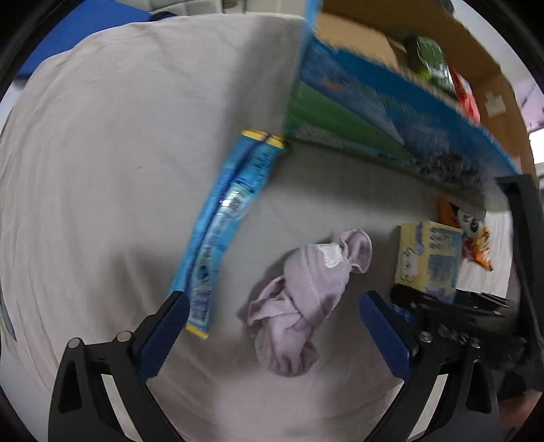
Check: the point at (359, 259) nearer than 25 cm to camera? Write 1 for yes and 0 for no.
1

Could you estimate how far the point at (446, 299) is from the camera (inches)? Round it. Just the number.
5

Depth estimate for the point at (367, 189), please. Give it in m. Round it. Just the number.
0.15

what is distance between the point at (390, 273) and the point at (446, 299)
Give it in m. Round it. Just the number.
0.06

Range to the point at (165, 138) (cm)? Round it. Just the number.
13

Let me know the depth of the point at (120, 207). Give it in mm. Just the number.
126

